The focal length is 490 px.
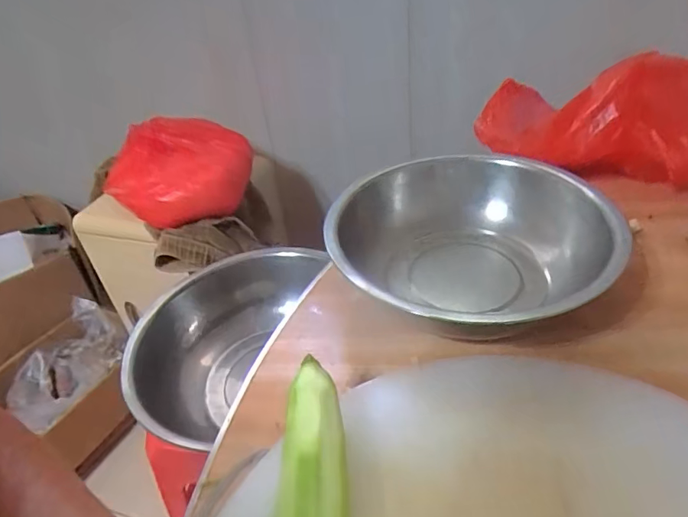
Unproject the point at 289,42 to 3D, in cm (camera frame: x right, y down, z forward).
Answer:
(-6.5, -25.5, 57.6)

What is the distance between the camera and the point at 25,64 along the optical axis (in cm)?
120.4

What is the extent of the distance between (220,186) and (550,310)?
25.34 inches

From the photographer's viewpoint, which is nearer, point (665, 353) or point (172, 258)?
point (665, 353)

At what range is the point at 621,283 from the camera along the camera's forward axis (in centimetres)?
48.4

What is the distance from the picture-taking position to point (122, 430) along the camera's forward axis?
1.176 metres

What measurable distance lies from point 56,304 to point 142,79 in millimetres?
643

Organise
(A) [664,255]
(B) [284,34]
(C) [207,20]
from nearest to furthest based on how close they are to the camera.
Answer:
(A) [664,255], (B) [284,34], (C) [207,20]

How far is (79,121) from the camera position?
123.6cm

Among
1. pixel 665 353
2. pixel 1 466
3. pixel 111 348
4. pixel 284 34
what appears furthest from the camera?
pixel 111 348

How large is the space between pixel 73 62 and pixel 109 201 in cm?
39.0

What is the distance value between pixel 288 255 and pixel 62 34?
0.796 m

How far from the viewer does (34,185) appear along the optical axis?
1.410 m

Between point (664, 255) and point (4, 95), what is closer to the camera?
point (664, 255)

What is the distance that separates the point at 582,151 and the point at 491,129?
111mm

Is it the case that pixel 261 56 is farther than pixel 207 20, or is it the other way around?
pixel 207 20

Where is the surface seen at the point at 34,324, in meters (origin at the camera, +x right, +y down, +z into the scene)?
(-0.807, 0.173, 1.273)

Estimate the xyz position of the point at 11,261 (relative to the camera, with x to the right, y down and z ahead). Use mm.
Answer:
(-881, 9, 1292)

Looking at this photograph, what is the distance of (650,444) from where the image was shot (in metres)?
0.314

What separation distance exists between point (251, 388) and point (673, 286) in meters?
0.421

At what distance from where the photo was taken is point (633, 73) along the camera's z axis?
19.91 inches

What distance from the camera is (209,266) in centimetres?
83.0

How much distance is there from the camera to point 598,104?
536mm
